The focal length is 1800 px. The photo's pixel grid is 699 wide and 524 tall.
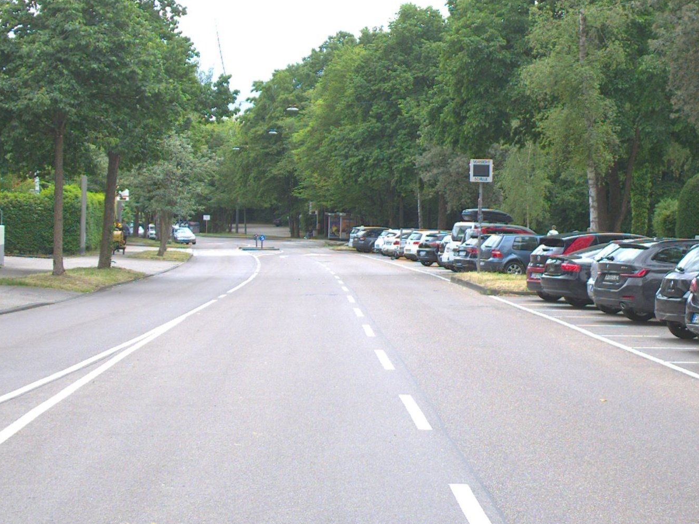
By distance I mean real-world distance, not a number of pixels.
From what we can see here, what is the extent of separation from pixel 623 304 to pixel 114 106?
1985cm

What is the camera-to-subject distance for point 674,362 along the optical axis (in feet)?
71.7

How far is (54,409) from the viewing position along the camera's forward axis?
607 inches

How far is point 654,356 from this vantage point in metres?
22.7

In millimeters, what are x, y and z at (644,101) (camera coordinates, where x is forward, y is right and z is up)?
(55821, 9193, 4973)

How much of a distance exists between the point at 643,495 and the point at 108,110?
36.7 meters

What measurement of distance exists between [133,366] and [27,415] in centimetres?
507

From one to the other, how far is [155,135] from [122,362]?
103ft

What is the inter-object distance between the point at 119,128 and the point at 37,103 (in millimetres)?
5077

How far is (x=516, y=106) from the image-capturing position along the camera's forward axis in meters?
55.5

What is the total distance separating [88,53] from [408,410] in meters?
29.3

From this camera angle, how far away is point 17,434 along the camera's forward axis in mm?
13617

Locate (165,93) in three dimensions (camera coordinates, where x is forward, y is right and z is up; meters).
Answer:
(44.50, -4.54, 4.13)

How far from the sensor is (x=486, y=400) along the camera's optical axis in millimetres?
16468

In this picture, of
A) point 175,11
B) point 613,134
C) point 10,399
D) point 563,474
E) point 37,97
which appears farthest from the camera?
point 175,11

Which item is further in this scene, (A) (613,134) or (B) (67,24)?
(A) (613,134)

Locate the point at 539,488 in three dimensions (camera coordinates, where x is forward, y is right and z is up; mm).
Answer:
(10981, 1163, -1373)

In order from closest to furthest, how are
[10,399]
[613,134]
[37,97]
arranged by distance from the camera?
1. [10,399]
2. [37,97]
3. [613,134]

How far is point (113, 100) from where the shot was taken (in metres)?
46.0

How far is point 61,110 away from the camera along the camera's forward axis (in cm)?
4523

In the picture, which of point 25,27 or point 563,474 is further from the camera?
point 25,27

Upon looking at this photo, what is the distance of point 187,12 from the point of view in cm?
5471

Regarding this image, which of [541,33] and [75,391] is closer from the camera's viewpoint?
[75,391]
